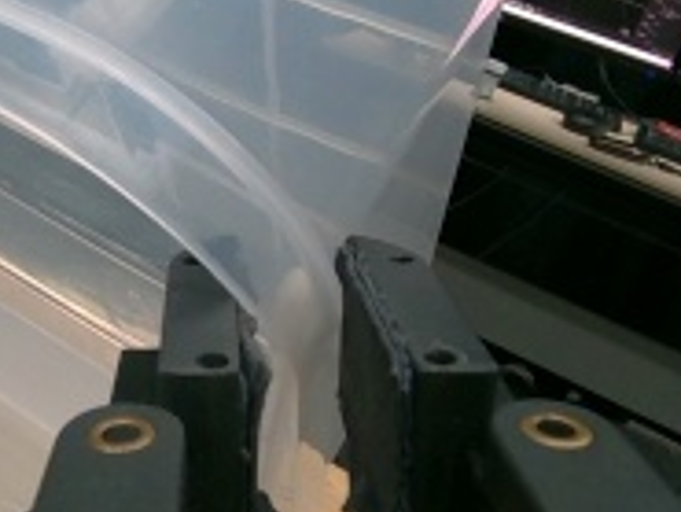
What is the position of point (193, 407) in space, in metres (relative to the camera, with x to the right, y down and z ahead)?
(-0.015, 0.015, 0.078)

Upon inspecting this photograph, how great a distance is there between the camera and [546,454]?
0.233 feet

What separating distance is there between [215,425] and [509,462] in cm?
2.8

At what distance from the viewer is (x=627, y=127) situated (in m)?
1.381

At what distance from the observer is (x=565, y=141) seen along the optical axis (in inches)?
43.78

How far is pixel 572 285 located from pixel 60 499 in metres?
1.905

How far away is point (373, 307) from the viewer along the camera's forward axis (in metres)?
0.092

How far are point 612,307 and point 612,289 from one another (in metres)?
0.042

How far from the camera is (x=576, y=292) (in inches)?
74.41

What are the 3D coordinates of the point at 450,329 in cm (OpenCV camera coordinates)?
(1.1, 0.8, 8.6)

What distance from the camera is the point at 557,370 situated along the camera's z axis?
1684 millimetres

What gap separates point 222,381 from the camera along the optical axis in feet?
0.259

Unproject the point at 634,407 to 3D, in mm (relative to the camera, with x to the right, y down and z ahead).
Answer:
(560, 291, 1641)

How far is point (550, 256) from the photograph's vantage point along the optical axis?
1.880 m

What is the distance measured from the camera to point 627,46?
1511mm
